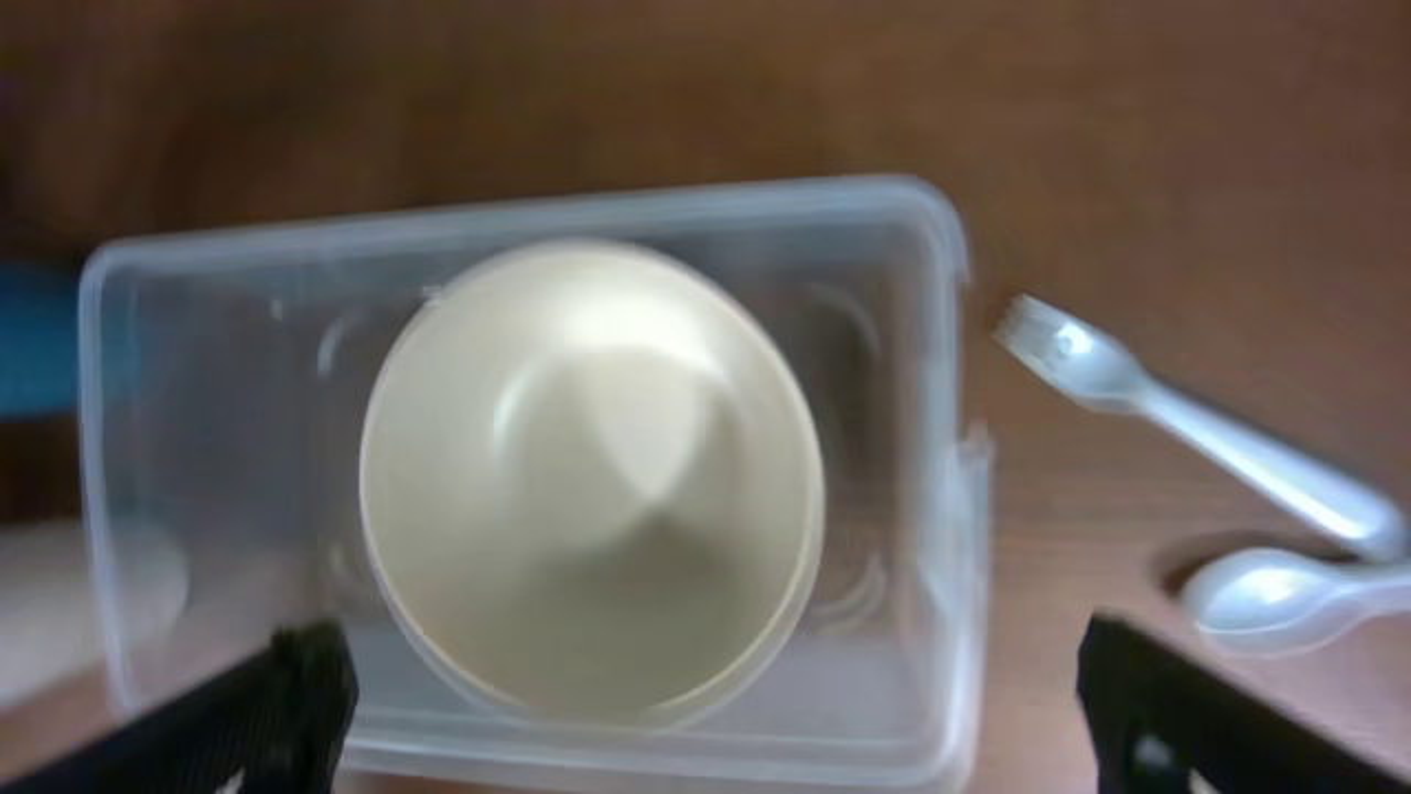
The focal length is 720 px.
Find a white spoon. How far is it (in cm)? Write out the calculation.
Position in the image: (1271, 603)
Endpoints: (1296, 554), (1296, 651)
Size in pixels = 651 − 554 = 97 px
True size ≈ 3.9 cm
Depth = focal length × true size ÷ size in pixels = 720 × 3.9 ÷ 97 = 28.9 cm
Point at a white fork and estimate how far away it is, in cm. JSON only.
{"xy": [1081, 360], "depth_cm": 28.4}
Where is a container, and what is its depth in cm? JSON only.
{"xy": [243, 320], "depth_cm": 33.4}
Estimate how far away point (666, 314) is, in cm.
29.0
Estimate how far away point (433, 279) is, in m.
0.32
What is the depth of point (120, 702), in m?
0.28
